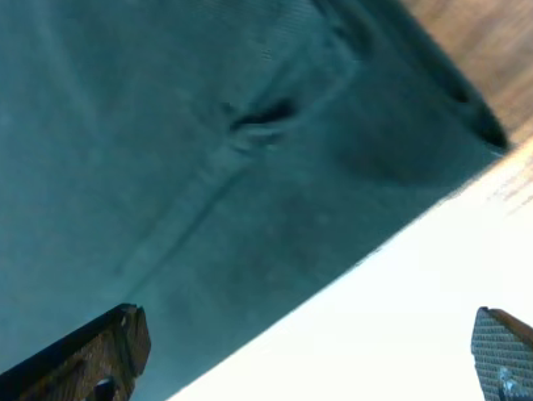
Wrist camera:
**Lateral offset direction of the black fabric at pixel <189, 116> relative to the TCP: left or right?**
Left

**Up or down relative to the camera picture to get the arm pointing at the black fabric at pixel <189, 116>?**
Up

